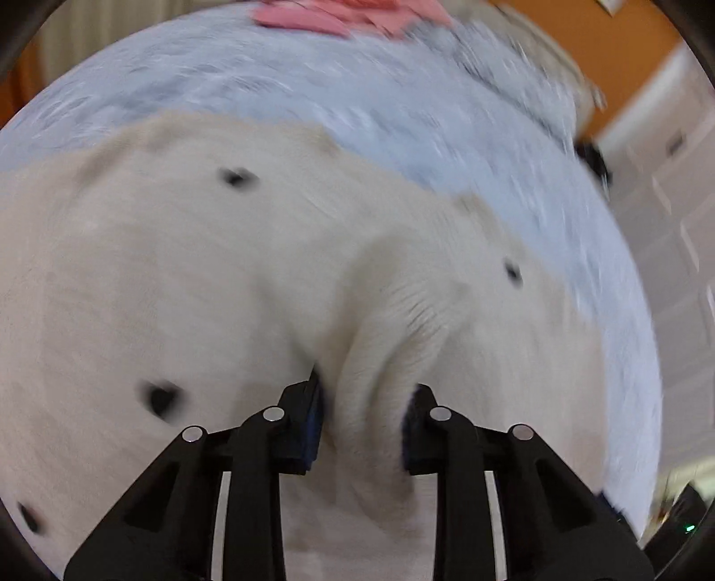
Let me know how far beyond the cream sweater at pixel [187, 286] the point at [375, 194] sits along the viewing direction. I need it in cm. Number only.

7.5

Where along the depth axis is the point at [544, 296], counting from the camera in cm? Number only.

21.1

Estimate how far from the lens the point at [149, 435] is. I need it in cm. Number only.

7.9

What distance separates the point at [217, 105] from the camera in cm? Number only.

19.1

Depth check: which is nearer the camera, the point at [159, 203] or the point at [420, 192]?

point at [159, 203]

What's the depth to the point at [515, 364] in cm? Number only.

16.3

